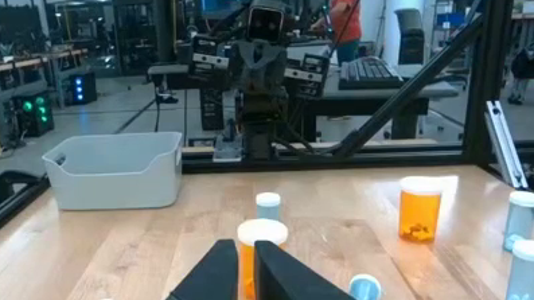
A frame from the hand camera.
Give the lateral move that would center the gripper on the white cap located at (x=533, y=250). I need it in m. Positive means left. -0.245
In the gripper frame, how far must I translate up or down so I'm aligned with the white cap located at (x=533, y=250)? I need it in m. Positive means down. 0.108
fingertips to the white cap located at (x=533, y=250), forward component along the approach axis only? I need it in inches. 8.1
